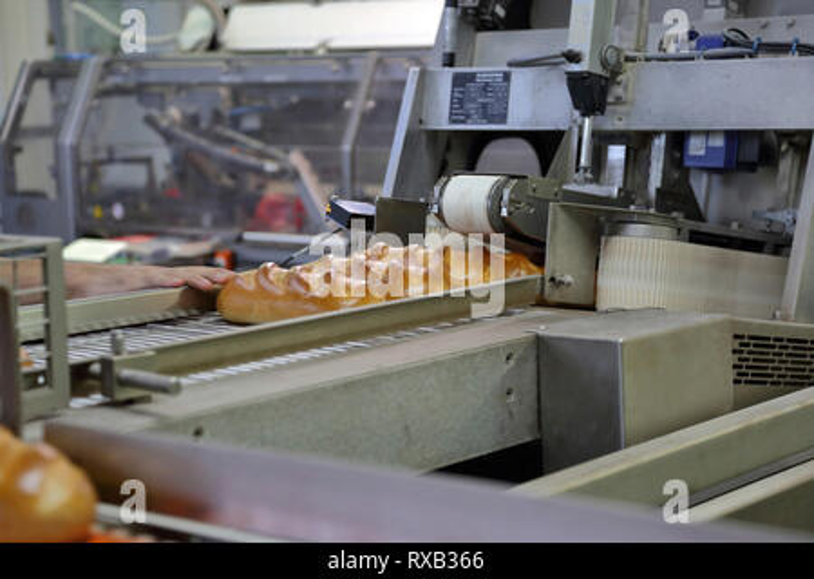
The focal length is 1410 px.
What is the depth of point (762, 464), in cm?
151.3
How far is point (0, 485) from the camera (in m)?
1.13
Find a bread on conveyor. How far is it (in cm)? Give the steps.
Pixel: (362, 281)
Endpoints: (217, 299), (536, 266)
Size in pixels = sqrt((536 - 217)^2 + (299 - 266)^2) = 321 px
Real size ≈ 39.1 cm
Distance from the camera = focal length * real size / size in pixels = 1410 * 39.1 / 321 = 171.7 cm
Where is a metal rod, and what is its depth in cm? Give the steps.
Pixel: (586, 152)
Endpoints: (585, 181), (588, 116)
Size in pixels = sqrt((588 - 585)^2 + (181 - 116)^2) = 65 px
Real size ≈ 9.0 cm
Distance from the camera = focal length * real size / size in pixels = 1410 * 9.0 / 65 = 195.2 cm
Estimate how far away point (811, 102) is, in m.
1.84
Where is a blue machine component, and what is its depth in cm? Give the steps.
Pixel: (711, 149)
Endpoints: (684, 151), (737, 149)
Size in pixels = sqrt((737 - 684)^2 + (151 - 149)^2) = 53 px
Real size ≈ 7.4 cm
Distance from the camera = focal length * real size / size in pixels = 1410 * 7.4 / 53 = 196.9 cm
